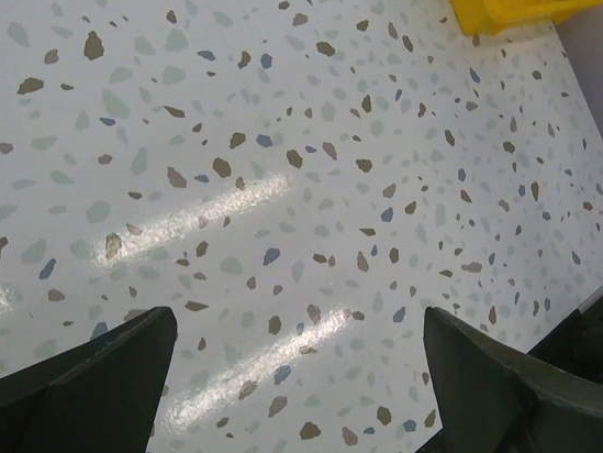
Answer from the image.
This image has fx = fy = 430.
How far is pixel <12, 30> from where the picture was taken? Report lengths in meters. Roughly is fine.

0.34 meters.

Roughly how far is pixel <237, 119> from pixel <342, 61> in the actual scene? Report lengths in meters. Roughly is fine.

0.14 meters.

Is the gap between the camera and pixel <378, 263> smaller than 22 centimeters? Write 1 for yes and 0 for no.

0

